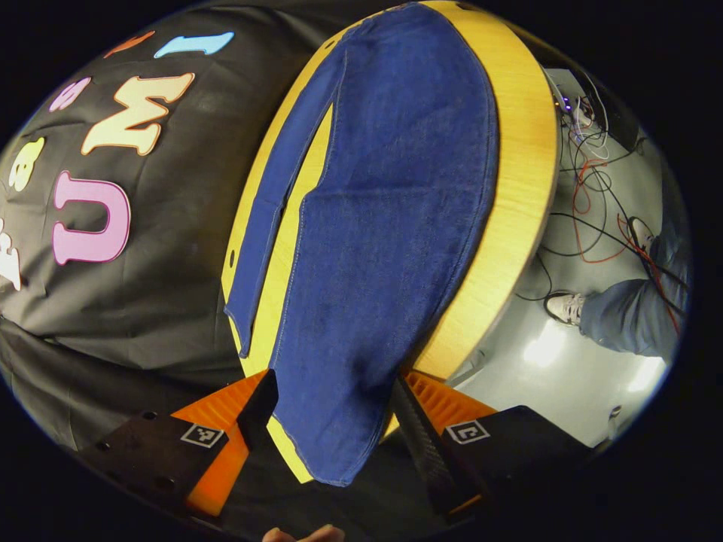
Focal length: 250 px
distance from pixel (493, 387) to the wooden table at pixel (519, 181)? Answer in a sentence. The real-world distance between pixel (493, 387) and the wooden table at pixel (519, 181) is approximately 0.86m.
Guess how far the wooden table at pixel (519, 181) is from the lens. Answer in a sentence. From where the picture was taken, the wooden table at pixel (519, 181) is about 0.10m away.
Now determine: pixel (128, 337) or pixel (448, 269), which is farther from the camera? Answer in a sentence. Of pixel (128, 337) and pixel (448, 269), the one sitting further away is pixel (128, 337).
What's the depth to the booth wall at pixel (165, 286)? Answer in a sentence. The range from the camera to the booth wall at pixel (165, 286) is 0.60m.
Work out how far pixel (246, 164) is from the camera's viewpoint. Answer in a sentence. Measured from the camera, pixel (246, 164) is 0.64m away.
Depth estimate for pixel (176, 254), please. Answer in a sentence. Measured from the camera, pixel (176, 254) is 0.60m away.
